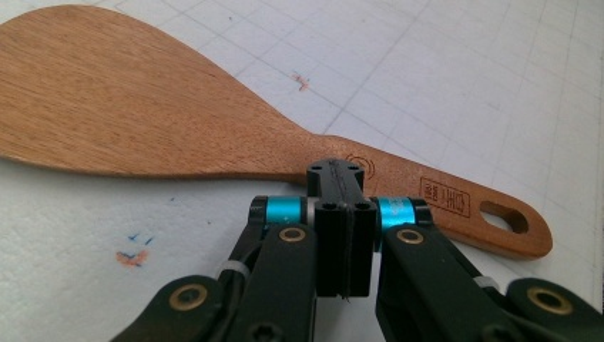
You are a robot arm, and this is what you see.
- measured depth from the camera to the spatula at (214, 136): 10.2 centimeters
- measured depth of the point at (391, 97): 15.1 centimeters
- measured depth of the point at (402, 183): 10.4 centimeters
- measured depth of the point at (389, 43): 17.4 centimeters
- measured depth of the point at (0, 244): 8.9 centimeters
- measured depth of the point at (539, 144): 15.4 centimeters
